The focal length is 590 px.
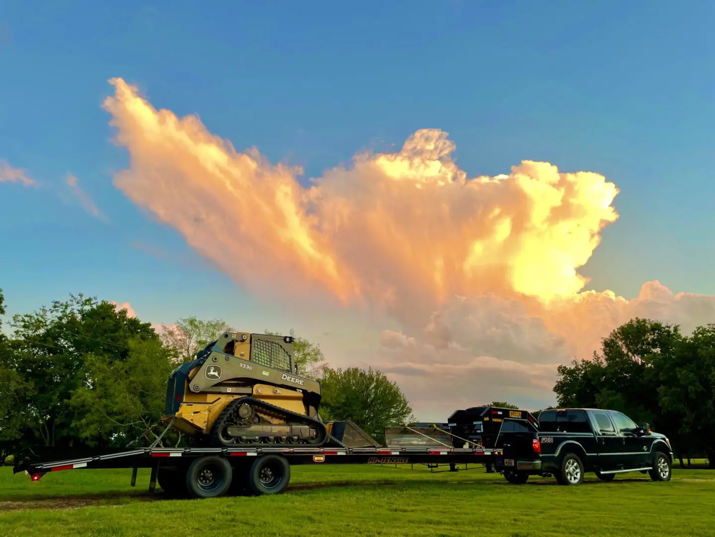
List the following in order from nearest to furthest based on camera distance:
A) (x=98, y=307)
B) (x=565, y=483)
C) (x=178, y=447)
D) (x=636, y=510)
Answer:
(x=636, y=510) → (x=178, y=447) → (x=565, y=483) → (x=98, y=307)

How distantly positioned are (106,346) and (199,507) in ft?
167

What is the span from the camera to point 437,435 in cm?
1780

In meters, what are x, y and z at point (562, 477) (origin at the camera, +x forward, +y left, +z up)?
(16.73, -5.77, -5.87)

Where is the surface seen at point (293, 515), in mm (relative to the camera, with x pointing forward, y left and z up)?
(9945, 1068, -4135)

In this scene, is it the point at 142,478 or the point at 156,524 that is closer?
the point at 156,524

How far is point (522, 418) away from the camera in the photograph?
18234 mm

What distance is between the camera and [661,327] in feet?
190

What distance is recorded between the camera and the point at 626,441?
18344 mm

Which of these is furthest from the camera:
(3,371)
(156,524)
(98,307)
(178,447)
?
(98,307)

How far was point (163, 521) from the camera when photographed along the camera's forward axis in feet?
30.1

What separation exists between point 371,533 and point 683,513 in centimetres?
648

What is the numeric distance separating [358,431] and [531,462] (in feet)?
16.1

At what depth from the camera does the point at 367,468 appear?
3356cm

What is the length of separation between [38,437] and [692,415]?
5798 centimetres

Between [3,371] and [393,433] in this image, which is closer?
[393,433]

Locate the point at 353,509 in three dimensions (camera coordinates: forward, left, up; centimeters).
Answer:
(1098, 8, -445)

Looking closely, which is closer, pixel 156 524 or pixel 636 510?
pixel 156 524

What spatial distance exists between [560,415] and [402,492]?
653 centimetres

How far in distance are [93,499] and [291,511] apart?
227 inches

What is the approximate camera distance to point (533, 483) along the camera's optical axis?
58.1ft

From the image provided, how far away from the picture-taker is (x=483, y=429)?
18.4 meters

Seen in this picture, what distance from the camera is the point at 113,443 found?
5028 cm
